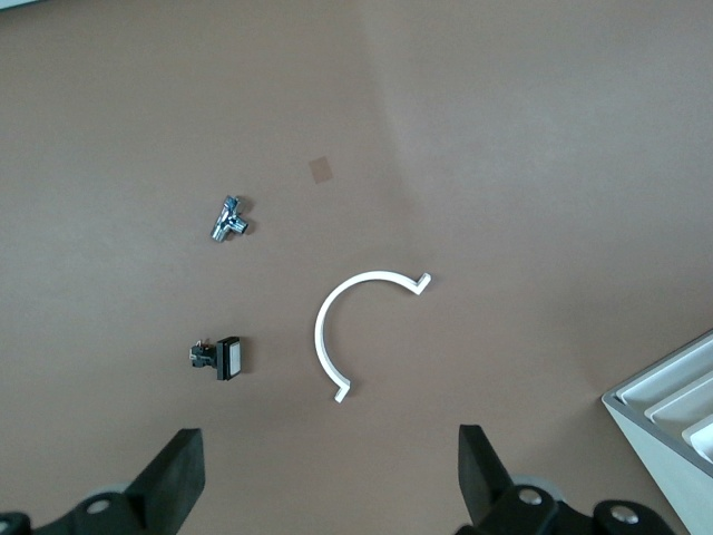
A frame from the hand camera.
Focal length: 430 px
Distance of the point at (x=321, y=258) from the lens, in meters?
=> 0.554 m
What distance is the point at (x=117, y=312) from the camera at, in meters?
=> 0.569 m
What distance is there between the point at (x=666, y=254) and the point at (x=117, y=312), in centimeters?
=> 71.3 cm
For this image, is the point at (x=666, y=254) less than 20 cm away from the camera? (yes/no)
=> No
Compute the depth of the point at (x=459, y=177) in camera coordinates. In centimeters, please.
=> 54.0 cm
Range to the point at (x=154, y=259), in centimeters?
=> 56.2 cm
